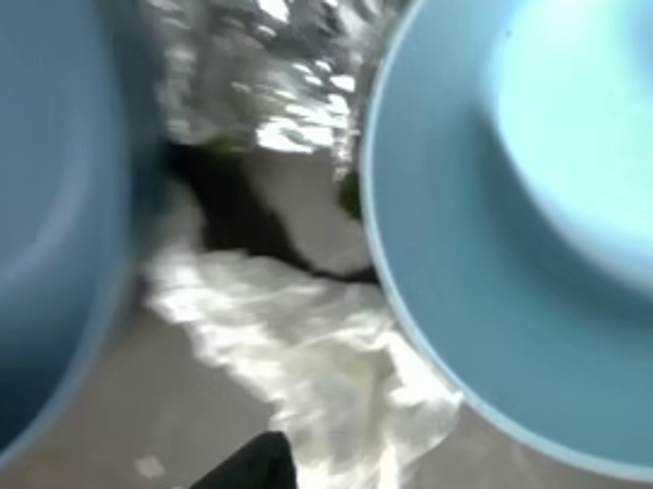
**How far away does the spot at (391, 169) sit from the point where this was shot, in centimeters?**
15.6 cm

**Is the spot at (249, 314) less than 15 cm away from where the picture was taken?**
No

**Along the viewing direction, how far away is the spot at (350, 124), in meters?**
0.199 m

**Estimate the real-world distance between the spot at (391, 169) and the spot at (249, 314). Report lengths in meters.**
0.070 m

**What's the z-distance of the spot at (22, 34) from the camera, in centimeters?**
22.8 cm

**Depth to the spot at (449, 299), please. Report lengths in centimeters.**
16.3 cm

